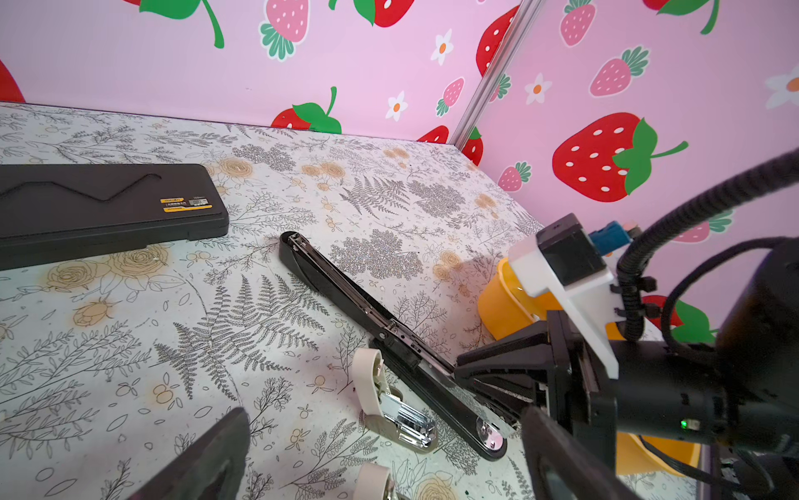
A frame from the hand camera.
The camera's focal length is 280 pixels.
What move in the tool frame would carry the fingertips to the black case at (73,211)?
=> left by 25.2cm, up by 2.2cm and forward by 16.1cm
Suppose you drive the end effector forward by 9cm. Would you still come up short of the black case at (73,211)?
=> yes
